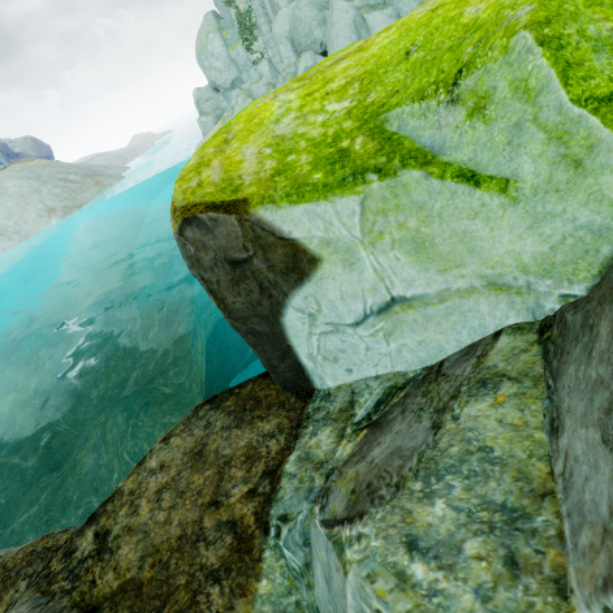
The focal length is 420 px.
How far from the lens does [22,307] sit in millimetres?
27042

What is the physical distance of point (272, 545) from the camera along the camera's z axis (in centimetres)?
189

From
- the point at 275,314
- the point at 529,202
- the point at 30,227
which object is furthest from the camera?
the point at 30,227

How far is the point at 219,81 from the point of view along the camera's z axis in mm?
38035

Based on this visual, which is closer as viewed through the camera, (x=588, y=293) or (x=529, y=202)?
(x=588, y=293)

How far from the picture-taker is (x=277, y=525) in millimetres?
1928

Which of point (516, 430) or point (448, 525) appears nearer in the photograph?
point (448, 525)

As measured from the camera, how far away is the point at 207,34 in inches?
1471

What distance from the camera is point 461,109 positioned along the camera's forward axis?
1.87m

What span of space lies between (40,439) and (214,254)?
76.2ft

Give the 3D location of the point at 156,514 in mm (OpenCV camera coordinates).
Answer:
(-888, 1219, 2407)

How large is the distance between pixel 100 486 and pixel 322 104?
50.3 ft

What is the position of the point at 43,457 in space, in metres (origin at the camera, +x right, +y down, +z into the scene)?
(-12.97, 7.40, 19.50)

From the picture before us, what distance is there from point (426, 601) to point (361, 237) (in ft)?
4.64

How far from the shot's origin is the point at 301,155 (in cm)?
226

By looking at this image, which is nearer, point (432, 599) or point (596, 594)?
point (596, 594)

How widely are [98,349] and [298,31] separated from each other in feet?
67.7

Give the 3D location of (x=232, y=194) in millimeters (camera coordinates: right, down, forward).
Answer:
(-422, -629, 2276)

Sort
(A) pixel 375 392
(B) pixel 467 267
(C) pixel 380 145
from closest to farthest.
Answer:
(B) pixel 467 267 → (C) pixel 380 145 → (A) pixel 375 392

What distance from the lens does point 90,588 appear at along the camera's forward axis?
2.20 metres

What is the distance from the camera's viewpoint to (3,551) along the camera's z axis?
3706mm

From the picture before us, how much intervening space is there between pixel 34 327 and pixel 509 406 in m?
30.8

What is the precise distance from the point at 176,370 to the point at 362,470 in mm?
15035
